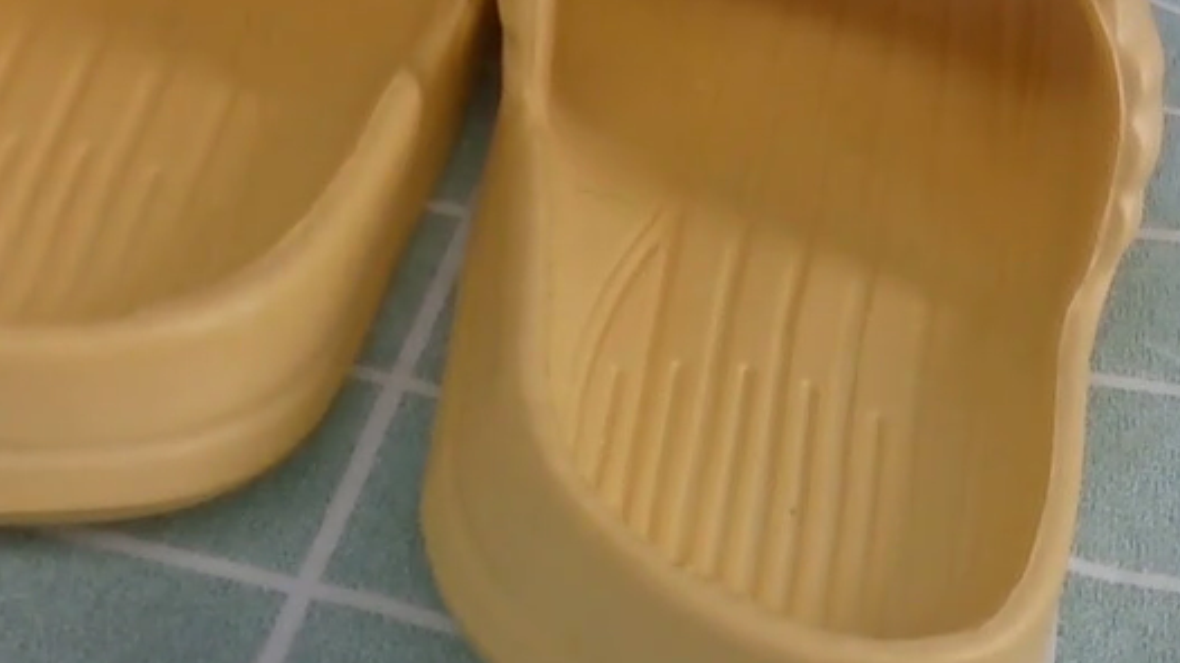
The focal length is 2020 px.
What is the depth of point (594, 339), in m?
0.272
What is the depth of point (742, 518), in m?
0.258
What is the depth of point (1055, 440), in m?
0.267
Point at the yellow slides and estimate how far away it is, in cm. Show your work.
Pixel: (744, 274)
Edge pixels: (480, 203), (1109, 297)
Size in the image = √((1109 − 480)² + (297 − 203)²) = 636 px
Real size ≈ 9.1 cm
Distance = focal length × real size / size in the image = 2020 × 9.1 / 636 = 28.9 cm
